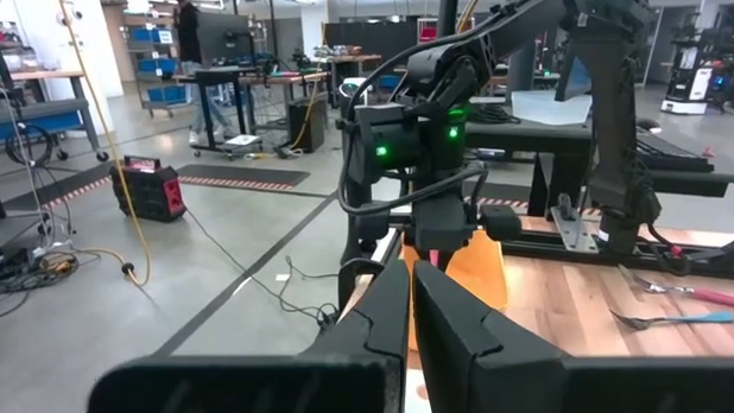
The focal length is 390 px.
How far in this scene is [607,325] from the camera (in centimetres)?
49.1

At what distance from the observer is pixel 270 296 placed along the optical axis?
1.984 meters

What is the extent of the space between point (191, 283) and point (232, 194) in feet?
4.357

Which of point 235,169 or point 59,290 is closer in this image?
point 59,290

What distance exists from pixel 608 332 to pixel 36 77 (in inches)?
173.04

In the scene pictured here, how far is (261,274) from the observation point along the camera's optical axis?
2.178m

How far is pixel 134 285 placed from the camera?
2109mm

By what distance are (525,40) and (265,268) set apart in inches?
80.78

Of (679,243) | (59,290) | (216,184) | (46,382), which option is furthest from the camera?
(216,184)

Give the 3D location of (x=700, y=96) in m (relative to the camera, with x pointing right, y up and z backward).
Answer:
(4.224, 1.393, -4.742)

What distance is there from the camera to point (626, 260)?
0.618m

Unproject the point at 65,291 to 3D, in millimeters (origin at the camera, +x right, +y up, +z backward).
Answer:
(-1609, -454, -2065)

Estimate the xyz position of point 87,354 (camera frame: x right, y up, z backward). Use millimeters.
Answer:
(-1189, -629, -1640)

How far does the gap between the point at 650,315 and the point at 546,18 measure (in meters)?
0.412

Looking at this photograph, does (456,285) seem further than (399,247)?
No

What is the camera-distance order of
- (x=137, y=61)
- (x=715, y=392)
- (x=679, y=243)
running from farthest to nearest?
(x=137, y=61)
(x=679, y=243)
(x=715, y=392)

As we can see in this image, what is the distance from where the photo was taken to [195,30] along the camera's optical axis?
12.314ft

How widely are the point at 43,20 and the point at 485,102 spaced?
15.932 ft

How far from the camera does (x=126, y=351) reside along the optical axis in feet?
5.407

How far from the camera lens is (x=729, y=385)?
3.4 centimetres

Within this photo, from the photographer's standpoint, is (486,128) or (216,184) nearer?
(486,128)

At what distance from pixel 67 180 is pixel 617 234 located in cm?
432.5

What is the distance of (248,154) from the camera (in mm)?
4383
